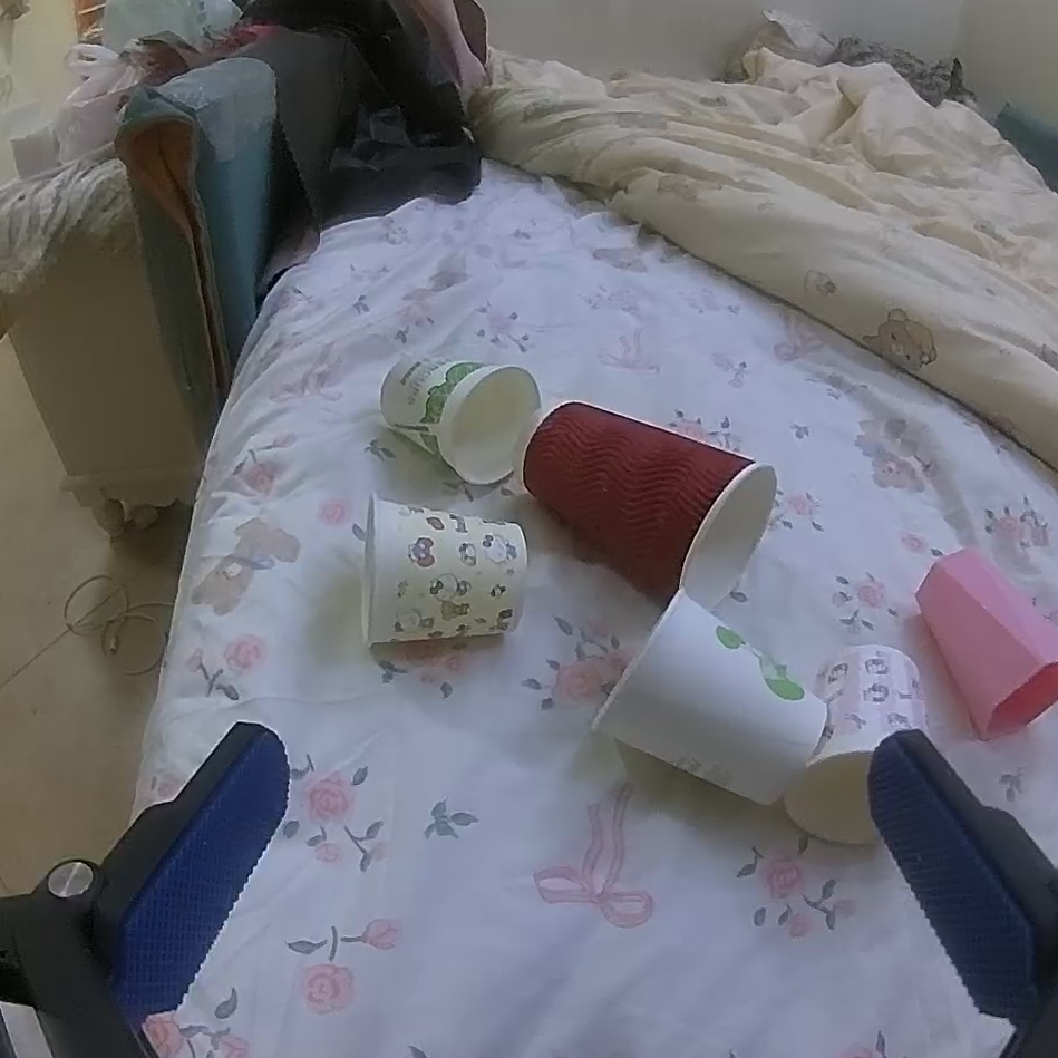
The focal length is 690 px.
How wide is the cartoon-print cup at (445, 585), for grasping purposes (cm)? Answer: 7.1
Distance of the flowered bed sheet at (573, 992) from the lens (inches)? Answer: 8.3
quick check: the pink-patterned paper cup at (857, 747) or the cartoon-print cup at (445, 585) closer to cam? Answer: pink-patterned paper cup
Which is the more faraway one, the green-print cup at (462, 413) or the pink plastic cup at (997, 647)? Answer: green-print cup
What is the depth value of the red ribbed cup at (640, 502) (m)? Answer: 0.324
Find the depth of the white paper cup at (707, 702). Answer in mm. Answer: 251
